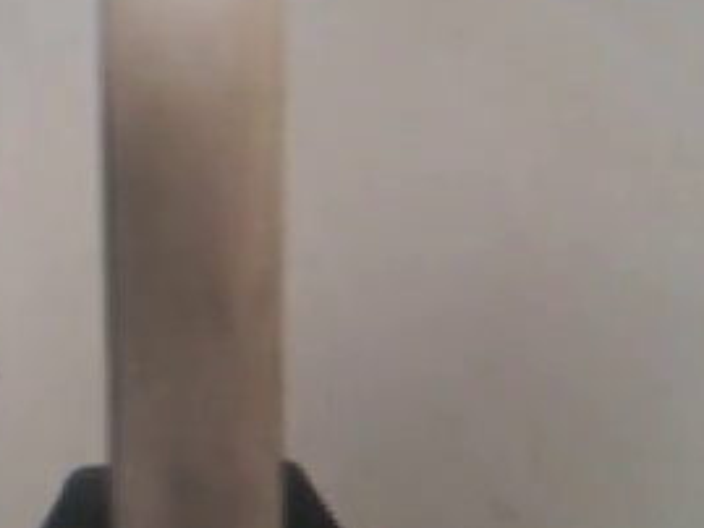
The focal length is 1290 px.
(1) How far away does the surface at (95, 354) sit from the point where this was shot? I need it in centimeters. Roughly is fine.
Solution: about 38 centimeters
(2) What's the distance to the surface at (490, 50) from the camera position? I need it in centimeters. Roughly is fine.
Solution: about 45 centimeters
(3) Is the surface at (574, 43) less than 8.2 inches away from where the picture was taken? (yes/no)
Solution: no
